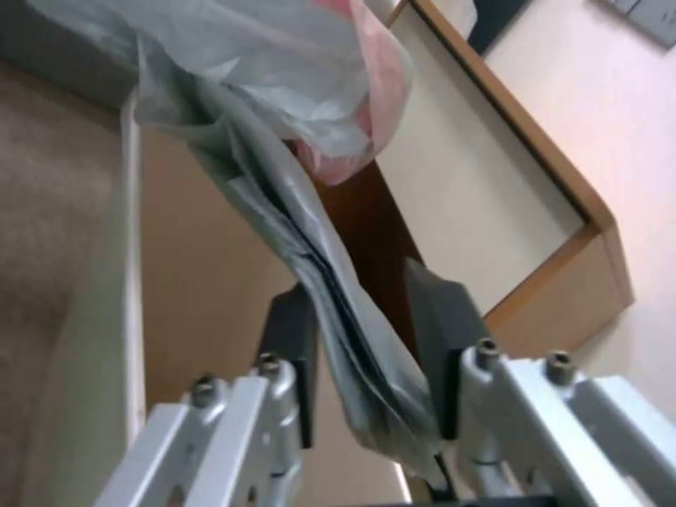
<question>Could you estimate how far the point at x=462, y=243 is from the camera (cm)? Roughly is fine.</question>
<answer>43 centimeters</answer>
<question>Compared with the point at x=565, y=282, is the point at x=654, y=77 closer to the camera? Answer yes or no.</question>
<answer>No</answer>
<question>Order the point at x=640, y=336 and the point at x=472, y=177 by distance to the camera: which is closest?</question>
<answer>The point at x=472, y=177</answer>
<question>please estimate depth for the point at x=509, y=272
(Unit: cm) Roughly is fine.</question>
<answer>38 centimeters</answer>
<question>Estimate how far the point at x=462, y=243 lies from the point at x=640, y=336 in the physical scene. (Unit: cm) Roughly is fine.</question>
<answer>38 centimeters</answer>
